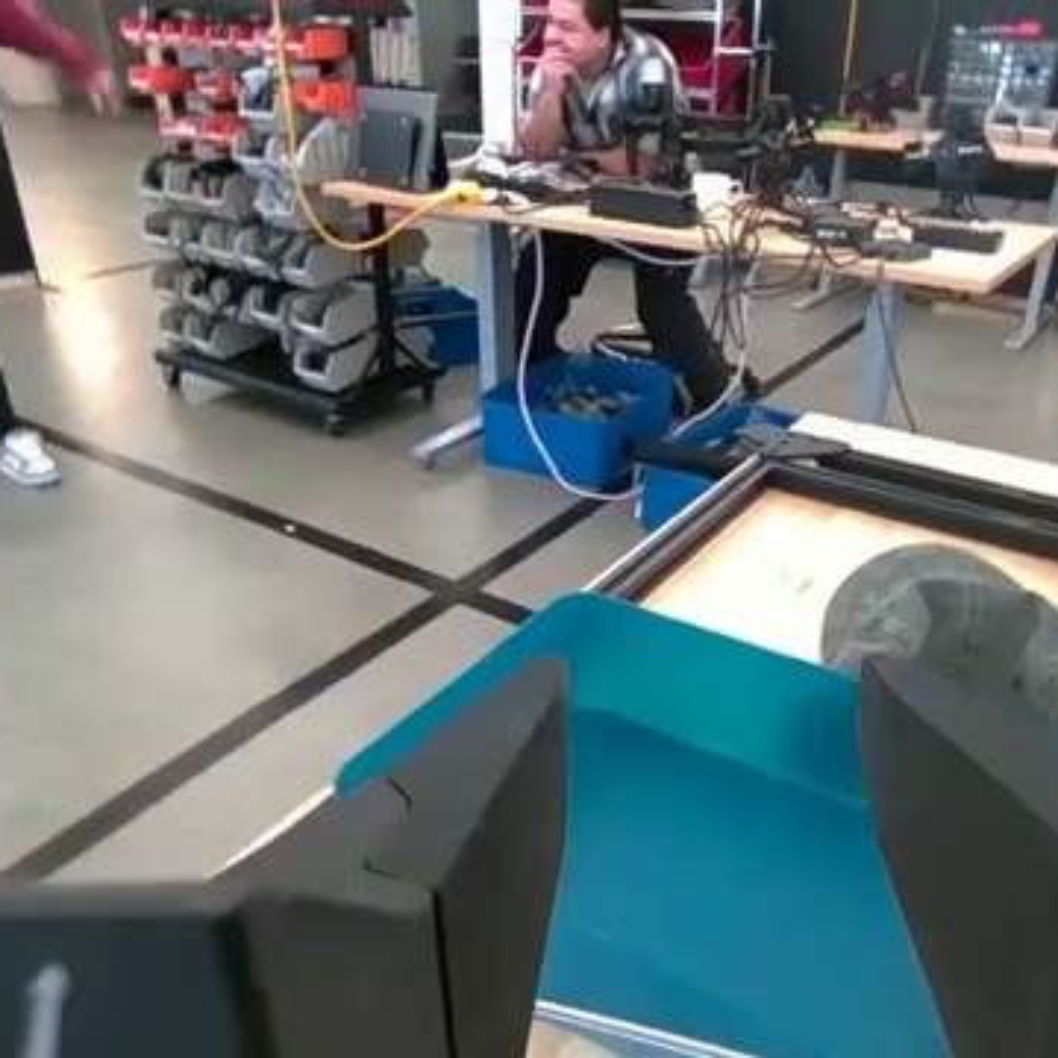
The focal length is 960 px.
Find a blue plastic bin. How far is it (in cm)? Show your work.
Pixel: (433, 307)
Edge pixels: (437, 283), (437, 362)
Size in pixels = 362 - 283 = 79 px
Physical size ≈ 29.4 cm
Depth = focal length * physical size / size in pixels = 960 * 29.4 / 79 = 357.3 cm
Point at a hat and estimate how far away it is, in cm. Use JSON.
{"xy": [930, 603], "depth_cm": 53.2}
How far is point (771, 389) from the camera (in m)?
3.460
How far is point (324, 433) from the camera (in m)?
3.058
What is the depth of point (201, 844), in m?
1.548
